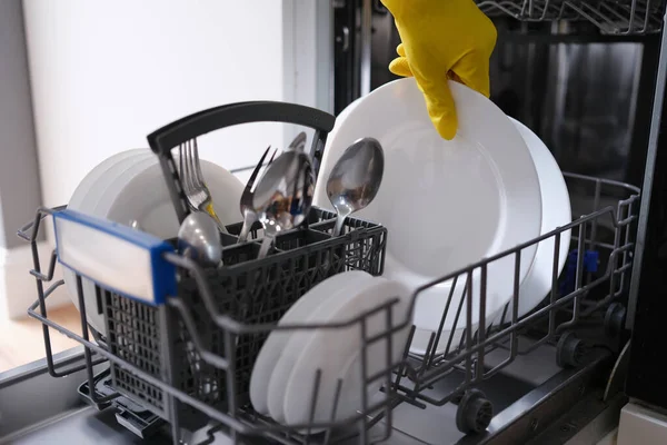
Prompt: depth of the metal cutlery at (x=284, y=196)
Roughly is fine.
Response: 854 millimeters

Prompt: depth of the black basket handle at (x=231, y=119)
Roughly is fine.
Response: 867 millimeters

Prompt: depth of the cutlery basket at (x=238, y=304)
Roughly is fine.
Response: 817 millimeters

Prompt: depth of the point at (x=142, y=207)
Roughly is fine.
Response: 938 millimeters

